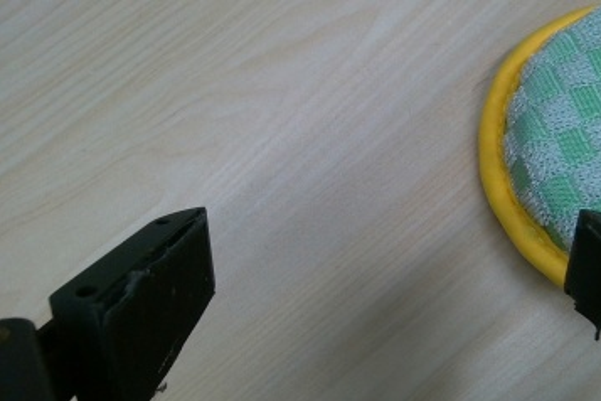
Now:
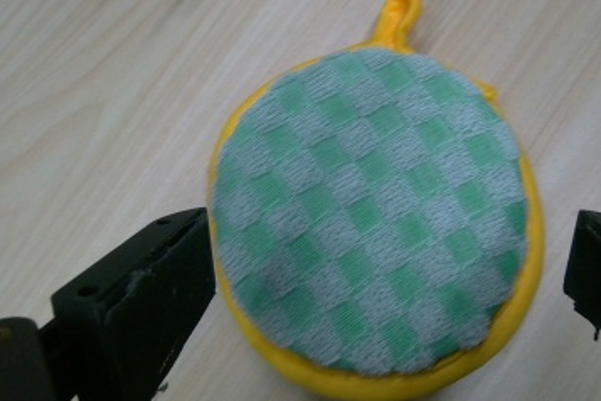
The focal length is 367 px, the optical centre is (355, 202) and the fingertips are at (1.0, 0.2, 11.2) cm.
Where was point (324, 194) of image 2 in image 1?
out of view
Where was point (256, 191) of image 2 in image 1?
[577, 101]
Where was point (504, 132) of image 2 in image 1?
out of view
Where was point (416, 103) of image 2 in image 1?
out of view
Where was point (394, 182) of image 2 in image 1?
out of view
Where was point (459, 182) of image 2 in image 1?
out of view
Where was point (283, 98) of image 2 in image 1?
out of view
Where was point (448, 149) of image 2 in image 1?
out of view
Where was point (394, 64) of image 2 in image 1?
out of view
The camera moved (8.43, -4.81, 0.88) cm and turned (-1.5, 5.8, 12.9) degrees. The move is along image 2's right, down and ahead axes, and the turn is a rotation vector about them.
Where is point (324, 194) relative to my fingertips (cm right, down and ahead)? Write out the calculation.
In image 1: out of view, so can't triangulate
Depth by eye ≈ 11.8 cm
Right of the camera = (x − centre x) × depth / focal length = (324 − 355) × 11.8 / 367 = -1.0 cm
Down from the camera = (y − centre y) × depth / focal length = (194 − 202) × 11.8 / 367 = -0.3 cm
Offset = (right, down, depth) − fingertips = (-1.0, -0.3, 11.8) − (1.0, 0.2, 11.2) = (-2.0, -0.5, 0.6) cm
If I closed now, would that point be between the fingertips? maybe
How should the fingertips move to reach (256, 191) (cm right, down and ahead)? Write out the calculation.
In image 1: (577, 101)
Lens distortion: small
Corrected for the turn = (577, 101) rotated by (1.5, -5.8, -12.9) degrees = (504, 55)
Disparity in x = 504 − 256 = 248 px
Pixels from centre = 504 − 355 = 149 px
Depth = (focal length × move right − pixels from centre × move ahead) / disparity = (367 × 8.43 − 149 × 0.88) / 248 = (3093.81 − 131.12) / 248 = 2962.69 / 248 = 11.9 cm
Right of the camera = (x − centre x) × depth / focal length = (256 − 355) × 11.9 / 367 = -3.2 cm
Down from the camera = (y − centre y) × depth / focal length = (191 − 202) × 11.9 / 367 = -0.4 cm
Offset = (right, down, depth) − fingertips = (-3.2, -0.4, 11.9) − (1.0, 0.2, 11.2) = (-4.2, -0.6, 0.7) cm
If I closed now, would that point be between the fingertips? maybe
